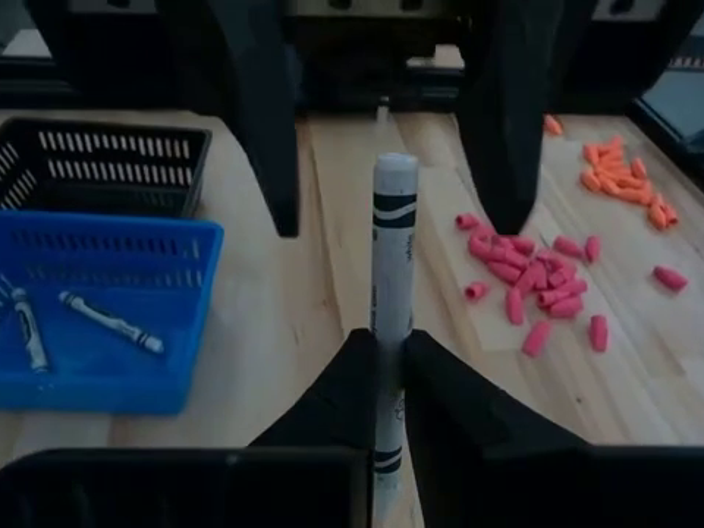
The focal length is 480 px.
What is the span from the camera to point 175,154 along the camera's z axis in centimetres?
37.8

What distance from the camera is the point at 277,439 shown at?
59 millimetres

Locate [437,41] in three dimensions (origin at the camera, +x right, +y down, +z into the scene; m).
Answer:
(0.026, -0.067, 0.144)

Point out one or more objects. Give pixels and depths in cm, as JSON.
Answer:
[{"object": "silver-grey crayon", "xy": [389, 294], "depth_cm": 9.7}]

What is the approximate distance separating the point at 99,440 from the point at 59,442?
0.067 ft

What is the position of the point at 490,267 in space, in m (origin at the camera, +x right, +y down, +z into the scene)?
(0.107, 0.003, 0.371)

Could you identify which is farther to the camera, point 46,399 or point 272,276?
point 272,276

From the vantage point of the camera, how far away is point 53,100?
464mm

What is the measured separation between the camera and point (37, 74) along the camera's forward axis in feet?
1.564

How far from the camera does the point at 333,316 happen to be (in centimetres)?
32.8

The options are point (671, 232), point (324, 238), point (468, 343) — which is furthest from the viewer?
point (671, 232)

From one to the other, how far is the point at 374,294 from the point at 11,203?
36.1 cm

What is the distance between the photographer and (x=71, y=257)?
0.998 ft

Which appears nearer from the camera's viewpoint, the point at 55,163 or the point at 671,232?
the point at 55,163

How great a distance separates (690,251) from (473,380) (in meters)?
0.433

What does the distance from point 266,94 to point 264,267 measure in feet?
0.875

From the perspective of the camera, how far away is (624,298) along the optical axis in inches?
14.44

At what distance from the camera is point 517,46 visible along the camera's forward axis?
0.100 m
